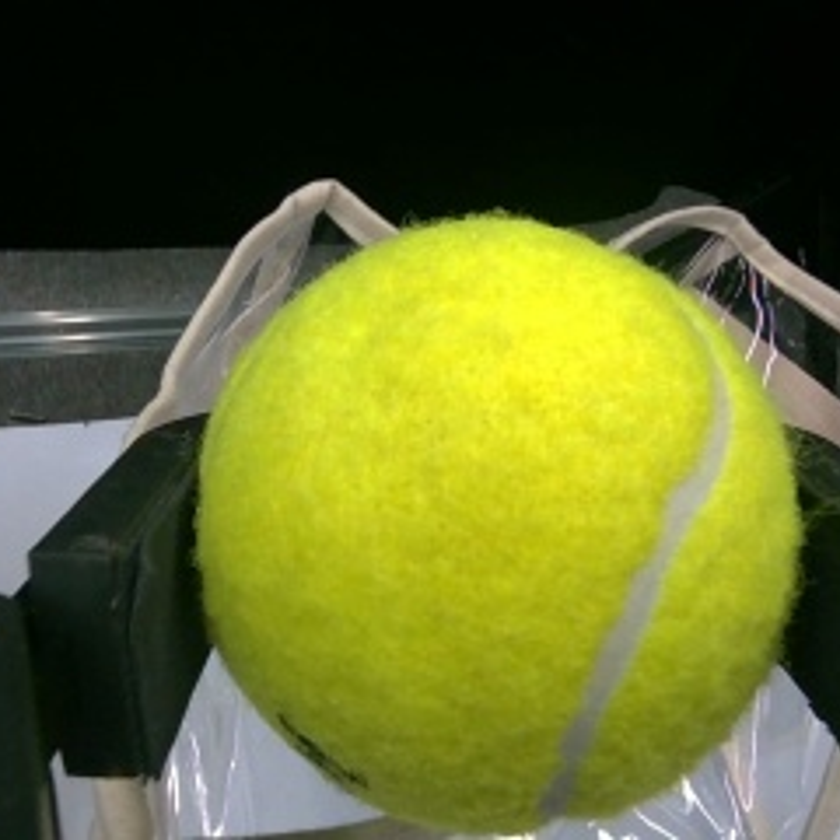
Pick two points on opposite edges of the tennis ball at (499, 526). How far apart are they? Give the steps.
Real size ≈ 4.8 cm
Edge pixels: (287, 739), (708, 318)
Size in the image = √((708 - 287)² + (739 - 318)²) = 595 px
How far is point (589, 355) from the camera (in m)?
0.053
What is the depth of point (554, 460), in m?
0.049
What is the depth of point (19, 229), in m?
1.194
